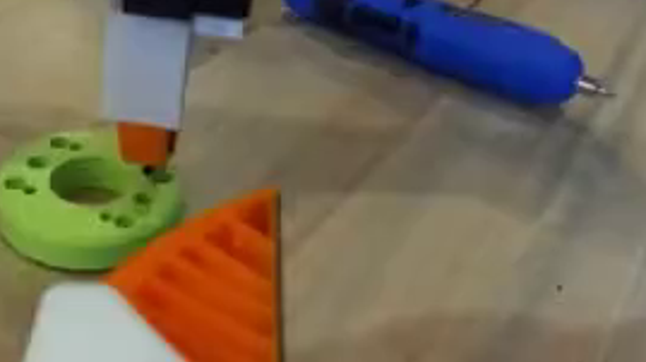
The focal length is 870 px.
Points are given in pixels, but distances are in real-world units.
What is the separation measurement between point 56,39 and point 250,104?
0.137 m

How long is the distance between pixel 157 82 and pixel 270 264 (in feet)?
0.628

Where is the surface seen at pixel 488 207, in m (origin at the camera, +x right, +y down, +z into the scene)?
(0.089, 0.014, 0.477)

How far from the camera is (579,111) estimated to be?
1.879 feet

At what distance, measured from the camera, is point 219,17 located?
1.067 ft

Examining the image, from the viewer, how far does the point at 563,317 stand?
417mm

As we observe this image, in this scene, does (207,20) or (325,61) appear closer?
(207,20)

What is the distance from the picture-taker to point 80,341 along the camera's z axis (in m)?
0.140

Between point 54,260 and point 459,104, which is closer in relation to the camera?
point 54,260

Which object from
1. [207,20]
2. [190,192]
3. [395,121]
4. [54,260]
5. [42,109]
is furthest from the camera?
[395,121]

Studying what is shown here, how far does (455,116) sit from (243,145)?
141 millimetres

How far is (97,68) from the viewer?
53.2cm

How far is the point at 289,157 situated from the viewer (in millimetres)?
487

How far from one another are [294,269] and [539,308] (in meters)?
0.117

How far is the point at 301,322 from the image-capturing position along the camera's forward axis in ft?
1.273

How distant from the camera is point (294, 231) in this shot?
1.434 ft

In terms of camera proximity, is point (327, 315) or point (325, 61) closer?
point (327, 315)

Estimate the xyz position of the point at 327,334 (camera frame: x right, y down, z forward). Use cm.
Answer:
(0.2, 6.8, 38.5)

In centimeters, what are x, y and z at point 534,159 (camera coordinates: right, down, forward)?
(12.3, -1.3, 52.1)

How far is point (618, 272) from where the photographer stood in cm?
44.9

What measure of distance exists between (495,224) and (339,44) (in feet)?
0.642

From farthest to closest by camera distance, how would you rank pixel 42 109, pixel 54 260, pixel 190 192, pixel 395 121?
pixel 395 121 → pixel 42 109 → pixel 190 192 → pixel 54 260

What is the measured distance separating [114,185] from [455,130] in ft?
0.696
